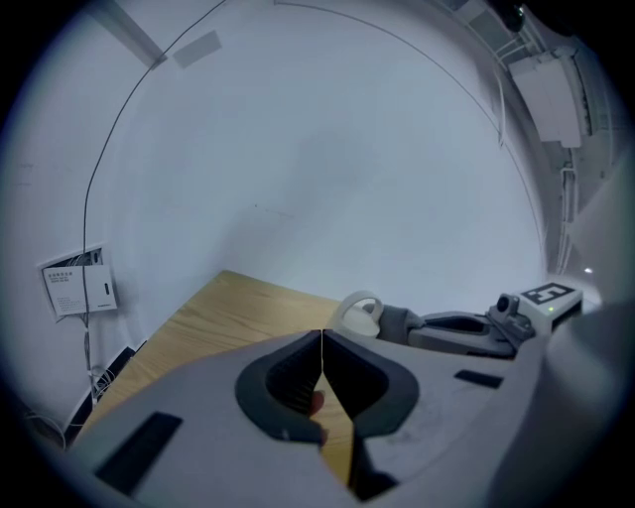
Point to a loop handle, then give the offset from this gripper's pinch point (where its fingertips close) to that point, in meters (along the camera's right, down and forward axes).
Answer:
[360,314], offset (0.040, 0.016, 0.052)

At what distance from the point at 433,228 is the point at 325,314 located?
0.561 m

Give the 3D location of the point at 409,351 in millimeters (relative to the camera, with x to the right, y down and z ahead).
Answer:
(49, 53, 65)

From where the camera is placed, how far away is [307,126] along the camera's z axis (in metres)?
0.393

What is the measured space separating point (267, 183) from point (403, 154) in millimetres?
497

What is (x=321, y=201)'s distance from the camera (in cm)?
46.5

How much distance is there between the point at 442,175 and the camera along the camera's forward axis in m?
0.489

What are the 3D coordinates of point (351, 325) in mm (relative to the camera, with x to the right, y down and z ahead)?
(35, 77, 148)

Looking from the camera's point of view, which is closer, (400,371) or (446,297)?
(400,371)

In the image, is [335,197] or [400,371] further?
[335,197]

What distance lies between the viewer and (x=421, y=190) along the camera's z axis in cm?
49.5

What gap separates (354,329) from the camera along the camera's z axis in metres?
0.145

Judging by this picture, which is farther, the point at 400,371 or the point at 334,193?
the point at 334,193

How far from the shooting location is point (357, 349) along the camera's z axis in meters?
0.079

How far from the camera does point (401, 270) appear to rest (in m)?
0.573

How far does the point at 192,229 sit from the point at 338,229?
1.662 ft

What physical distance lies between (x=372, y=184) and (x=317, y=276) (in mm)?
376

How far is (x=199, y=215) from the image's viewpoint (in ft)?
1.372
